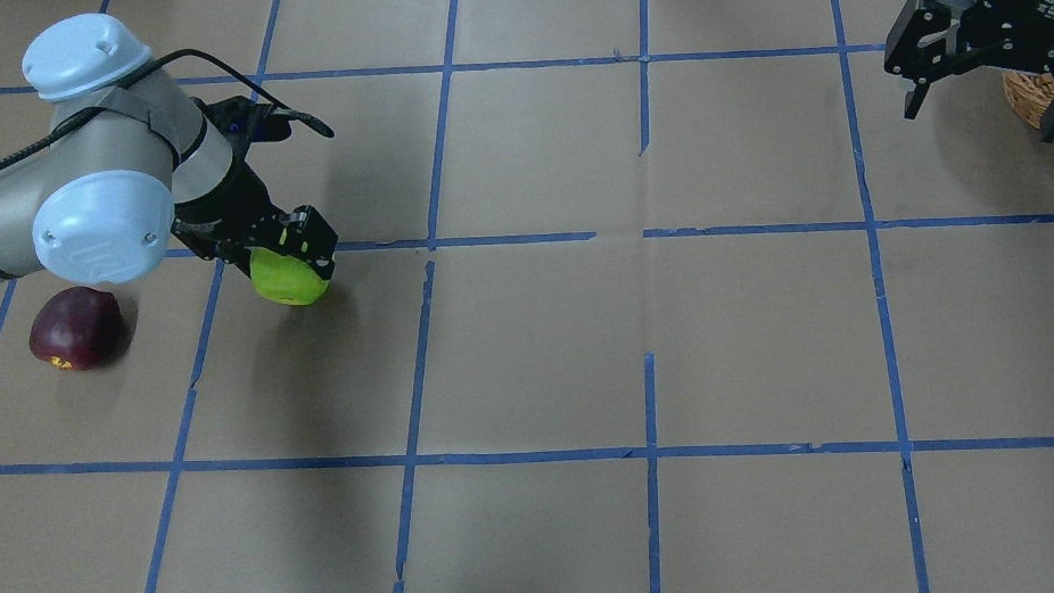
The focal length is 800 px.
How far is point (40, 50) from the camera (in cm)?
55.4
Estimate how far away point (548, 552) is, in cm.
75.0
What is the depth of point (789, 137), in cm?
92.5
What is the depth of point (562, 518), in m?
0.77
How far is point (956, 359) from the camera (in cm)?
80.6
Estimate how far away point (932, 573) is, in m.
0.73
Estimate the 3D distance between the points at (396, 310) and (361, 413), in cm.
11.5
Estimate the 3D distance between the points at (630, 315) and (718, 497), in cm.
20.5
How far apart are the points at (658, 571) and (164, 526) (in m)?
0.49
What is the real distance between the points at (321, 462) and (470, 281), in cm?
23.5
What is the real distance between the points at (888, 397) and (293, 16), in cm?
86.9
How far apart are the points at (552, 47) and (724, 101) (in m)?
0.23
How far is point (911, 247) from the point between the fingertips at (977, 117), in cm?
32.7
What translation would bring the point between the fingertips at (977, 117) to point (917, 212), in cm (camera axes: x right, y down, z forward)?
7.5, 5.2, 32.1
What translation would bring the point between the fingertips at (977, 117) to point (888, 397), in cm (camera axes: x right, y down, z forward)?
1.7, 24.1, 24.2
